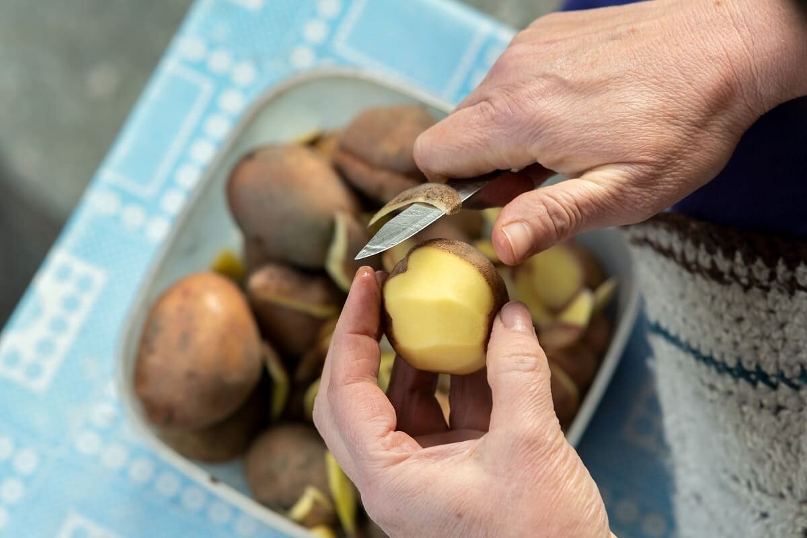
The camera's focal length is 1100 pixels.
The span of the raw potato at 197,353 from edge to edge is 64mm.
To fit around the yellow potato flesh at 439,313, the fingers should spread 52mm.
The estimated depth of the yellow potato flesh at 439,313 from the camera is 434mm.
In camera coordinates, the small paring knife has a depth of 434mm.
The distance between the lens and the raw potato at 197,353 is 563mm.
